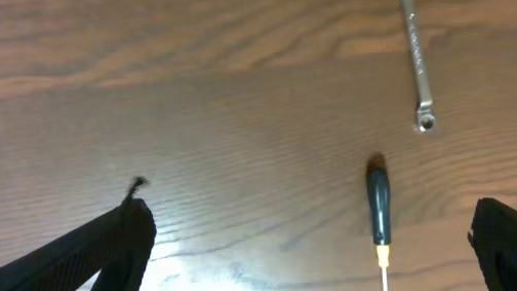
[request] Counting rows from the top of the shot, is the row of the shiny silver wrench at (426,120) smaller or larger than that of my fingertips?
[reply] smaller
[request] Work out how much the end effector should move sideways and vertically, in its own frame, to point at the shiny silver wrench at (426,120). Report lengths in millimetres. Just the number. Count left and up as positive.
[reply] -117, -85
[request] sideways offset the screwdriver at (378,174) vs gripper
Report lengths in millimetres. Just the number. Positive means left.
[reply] -64
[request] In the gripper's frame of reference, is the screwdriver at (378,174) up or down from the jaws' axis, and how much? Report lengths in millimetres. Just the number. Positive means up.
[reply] -123
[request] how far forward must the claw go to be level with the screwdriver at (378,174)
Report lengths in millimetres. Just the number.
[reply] 193
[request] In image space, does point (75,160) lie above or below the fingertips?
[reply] above
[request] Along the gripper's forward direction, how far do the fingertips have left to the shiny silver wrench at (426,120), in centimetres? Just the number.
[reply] 23.2
